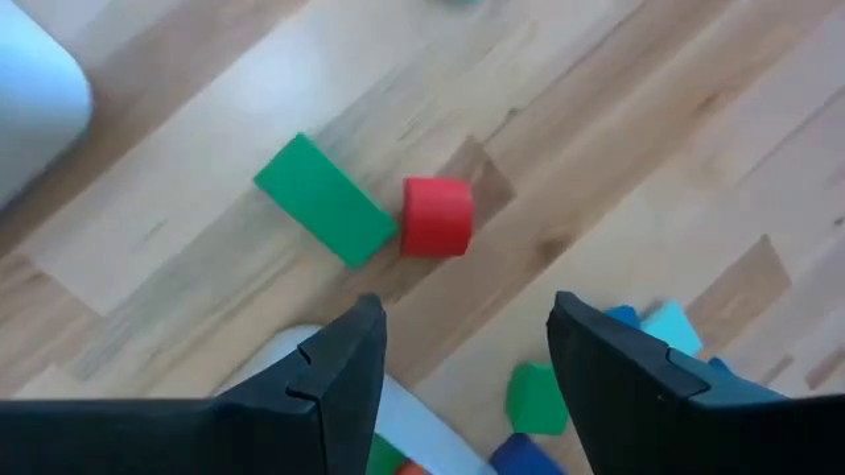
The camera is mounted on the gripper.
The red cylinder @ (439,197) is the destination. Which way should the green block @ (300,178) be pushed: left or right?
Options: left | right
right
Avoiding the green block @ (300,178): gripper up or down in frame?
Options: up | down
down
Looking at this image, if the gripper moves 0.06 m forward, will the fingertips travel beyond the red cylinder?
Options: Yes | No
No
